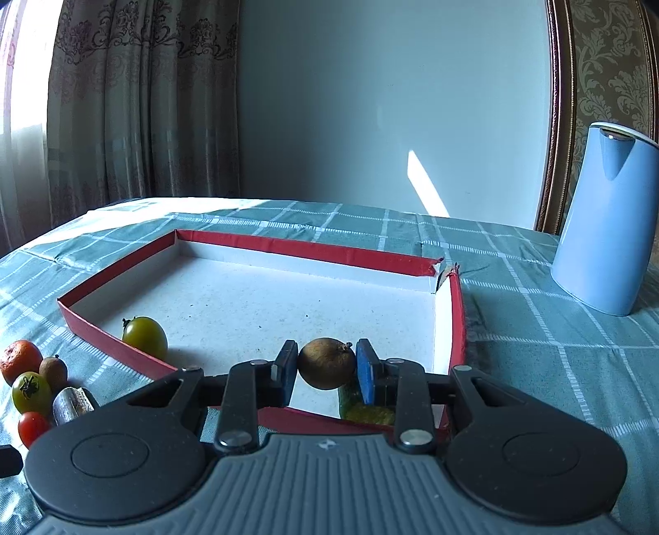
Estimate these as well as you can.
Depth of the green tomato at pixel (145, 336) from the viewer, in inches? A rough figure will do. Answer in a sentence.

From where the picture was taken, the green tomato at pixel (145, 336) is about 7 inches away.

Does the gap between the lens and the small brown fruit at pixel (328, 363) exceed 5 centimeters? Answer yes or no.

Yes

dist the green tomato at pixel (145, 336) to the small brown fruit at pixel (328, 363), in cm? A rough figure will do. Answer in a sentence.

The distance of the green tomato at pixel (145, 336) from the small brown fruit at pixel (328, 363) is about 13 centimeters.

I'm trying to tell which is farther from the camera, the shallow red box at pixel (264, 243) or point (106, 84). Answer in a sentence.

Comparing the shallow red box at pixel (264, 243) with point (106, 84), the object at greater depth is point (106, 84).

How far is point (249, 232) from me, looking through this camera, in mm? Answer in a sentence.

From where the picture was taken, point (249, 232) is about 435 millimeters away.

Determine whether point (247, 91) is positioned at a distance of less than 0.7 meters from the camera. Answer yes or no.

No

